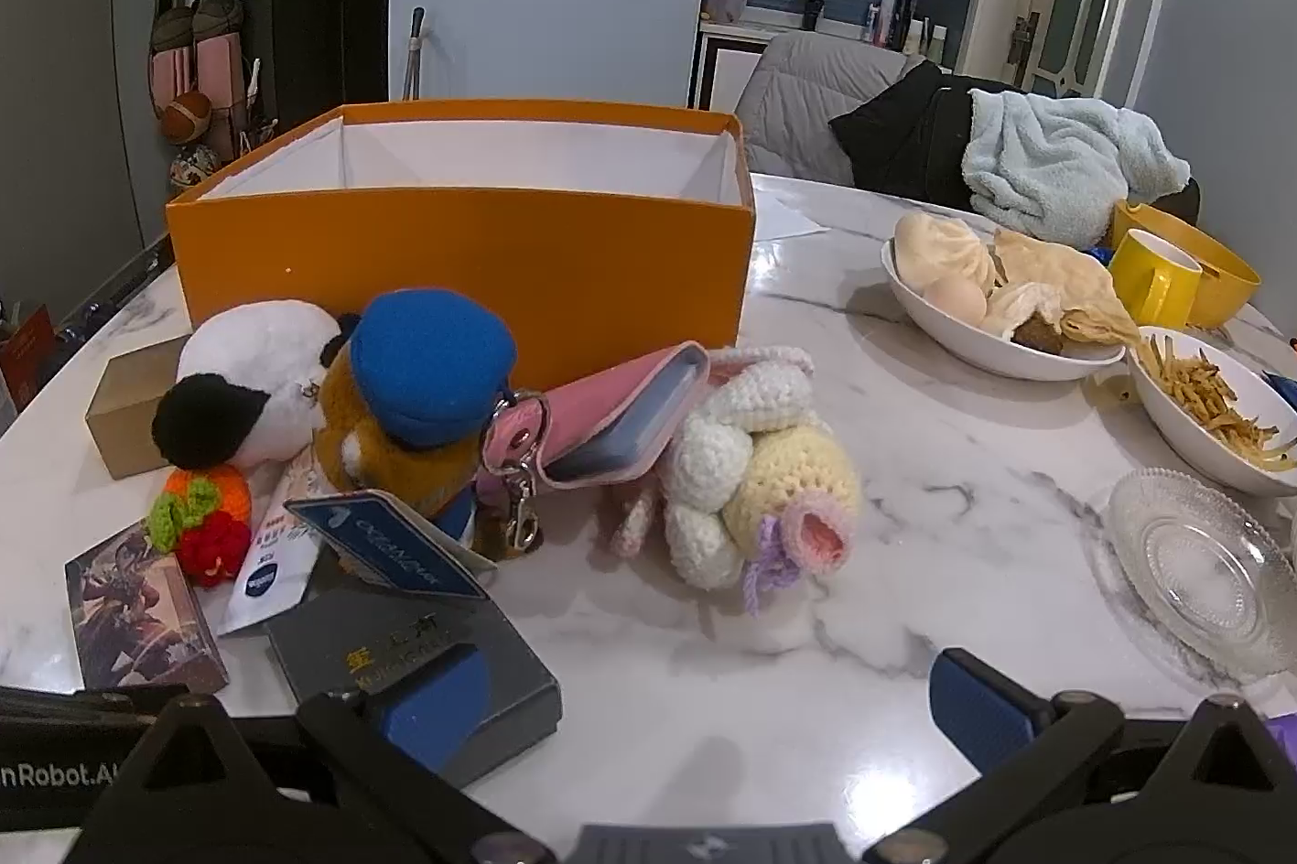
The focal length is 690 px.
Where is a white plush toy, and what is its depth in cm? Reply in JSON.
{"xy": [756, 485], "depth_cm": 24.2}
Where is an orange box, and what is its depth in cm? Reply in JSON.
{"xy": [598, 224], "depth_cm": 27.0}
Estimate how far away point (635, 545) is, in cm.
25.6
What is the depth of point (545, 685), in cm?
19.3
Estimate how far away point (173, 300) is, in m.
0.389
